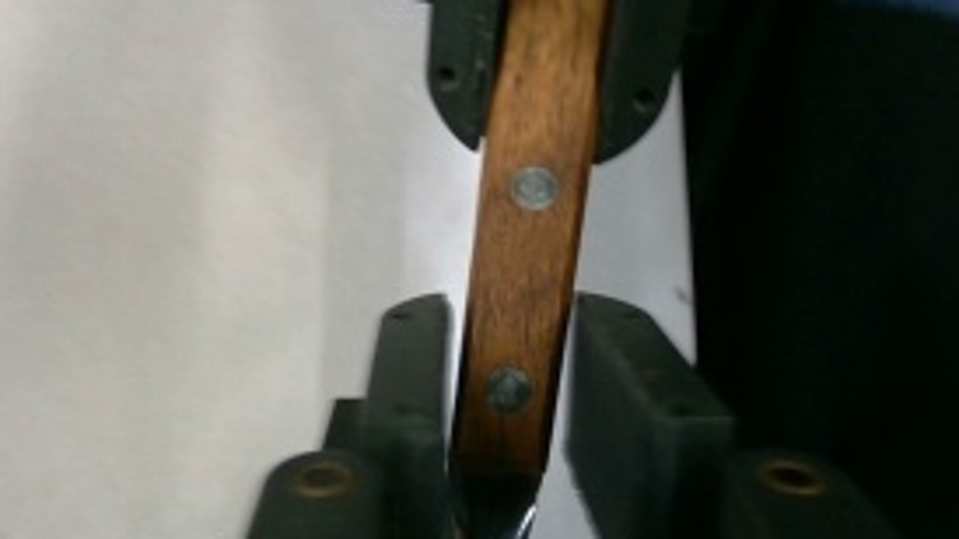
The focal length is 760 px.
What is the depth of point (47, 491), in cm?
15.7
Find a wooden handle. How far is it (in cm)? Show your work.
Position in the image: (544, 103)
Edges: (485, 171), (586, 183)
Apparent size = sqrt((586 - 485)**2 + (183 - 171)**2) = 102 px
Actual size ~ 1.1 cm
Depth = focal length * actual size / apparent size = 760 * 1.1 / 102 = 8.2 cm
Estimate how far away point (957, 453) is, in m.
0.167
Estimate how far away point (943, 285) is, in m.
0.175
